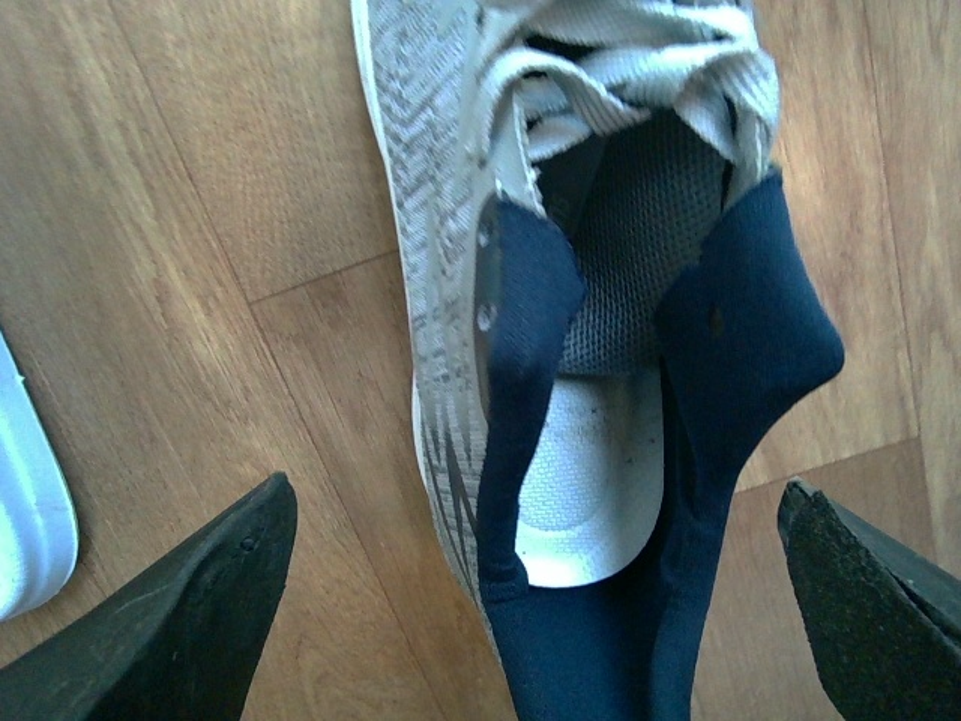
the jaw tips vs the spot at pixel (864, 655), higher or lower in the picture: higher
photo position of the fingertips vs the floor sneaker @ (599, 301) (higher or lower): lower
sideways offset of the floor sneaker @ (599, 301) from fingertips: 22 millimetres right
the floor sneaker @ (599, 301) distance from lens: 151 millimetres
